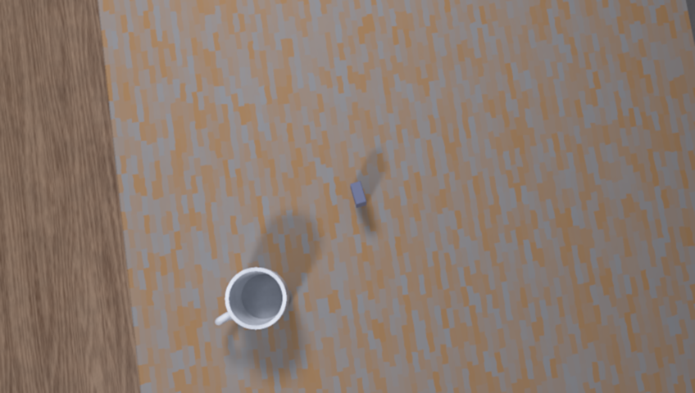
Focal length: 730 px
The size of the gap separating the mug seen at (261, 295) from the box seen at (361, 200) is 148 millimeters.
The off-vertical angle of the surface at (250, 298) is 90°.
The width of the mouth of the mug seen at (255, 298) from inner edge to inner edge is 74 millimeters.
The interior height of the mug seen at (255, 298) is 84 millimeters.
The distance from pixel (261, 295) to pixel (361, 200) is 208 millimeters.
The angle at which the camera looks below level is 84°.
